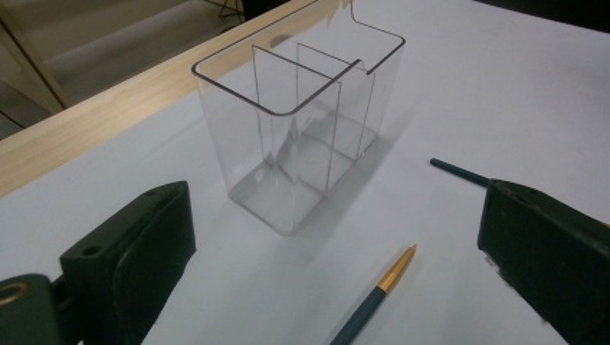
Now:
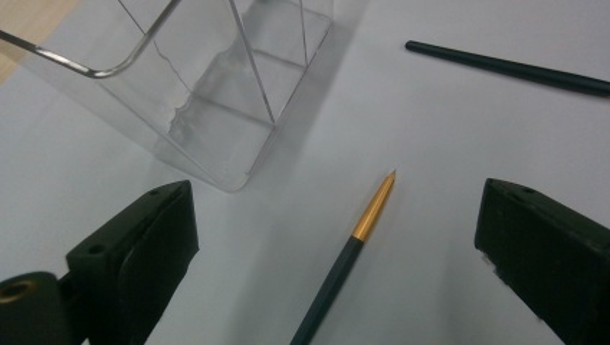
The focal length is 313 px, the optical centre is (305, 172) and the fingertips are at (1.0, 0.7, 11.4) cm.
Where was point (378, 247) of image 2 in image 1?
[398, 302]
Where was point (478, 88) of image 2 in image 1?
[484, 200]
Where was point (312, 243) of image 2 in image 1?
[343, 287]
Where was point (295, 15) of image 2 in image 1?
[353, 126]
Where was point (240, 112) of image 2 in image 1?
[302, 180]
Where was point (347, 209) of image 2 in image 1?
[374, 266]
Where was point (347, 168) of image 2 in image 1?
[377, 236]
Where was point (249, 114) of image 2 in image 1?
[308, 183]
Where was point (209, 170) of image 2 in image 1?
[269, 214]
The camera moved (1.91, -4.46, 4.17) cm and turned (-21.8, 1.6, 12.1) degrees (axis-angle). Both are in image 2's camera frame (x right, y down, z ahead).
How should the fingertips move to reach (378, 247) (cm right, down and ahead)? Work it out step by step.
Match in image 1: (398, 302)
Lens distortion: small
With the camera's turn undone = (398, 302) rotated by (21.8, -1.6, -12.1) degrees = (394, 157)
Parallax in y = 157 − 247 = -90 px
Pixels from centre = 157 − 172 = -15 px
Depth = (focal length × move down − pixels from centre × move ahead) ÷ parallax = (313 × (-4.46) − (-15) × 4.17) ÷ (-90) = (-1395.98 − (-62.55)) ÷ (-90) = -1333.43 ÷ (-90) = 14.8 cm
Right of the camera = (x − centre x) × depth ÷ focal length = (378 − 305) × 14.8 ÷ 313 = 3.5 cm
Down from the camera = (y − centre y) × depth ÷ focal length = (247 − 172) × 14.8 ÷ 313 = 3.5 cm
From the fingertips = (right, down, depth) − fingertips = (3.5, 3.5, 14.8) − (1.0, 0.7, 11.4) = (2.5, 2.8, 3.4) cm
Between the fingers? no
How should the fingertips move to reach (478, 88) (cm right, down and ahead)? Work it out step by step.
Match in image 1: (484, 200)
Lens distortion: small
With the camera's turn undone = (484, 200) rotated by (21.8, -1.6, -12.1) degrees = (472, 39)
Parallax in y = 39 − 88 = -49 px
Pixels from centre = 39 − 172 = -133 px
Depth = (focal length × move down − pixels from centre × move ahead) ÷ parallax = (313 × (-4.46) − (-133) × 4.17) ÷ (-49) = (-1395.98 − (-554.61)) ÷ (-49) = -841.37 ÷ (-49) = 17.2 cm
Right of the camera = (x − centre x) × depth ÷ focal length = (478 − 305) × 17.2 ÷ 313 = 9.5 cm
Down from the camera = (y − centre y) × depth ÷ focal length = (88 − 172) × 17.2 ÷ 313 = -4.6 cm
From the fingertips = (right, down, depth) − fingertips = (9.5, -4.6, 17.2) − (1.0, 0.7, 11.4) = (8.5, -5.3, 5.8) cm
Between the fingers? no
